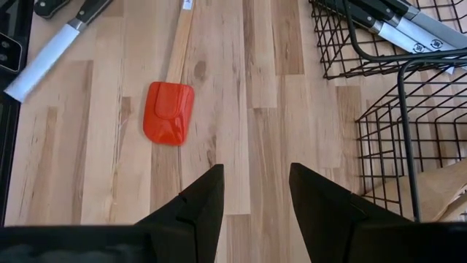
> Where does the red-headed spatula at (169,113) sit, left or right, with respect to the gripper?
Pretty sure it's left.
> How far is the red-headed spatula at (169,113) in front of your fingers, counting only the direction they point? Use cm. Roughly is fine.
21 cm or so.
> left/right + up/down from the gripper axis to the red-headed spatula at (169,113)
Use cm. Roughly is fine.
The gripper should go 10 cm to the left and 3 cm down.
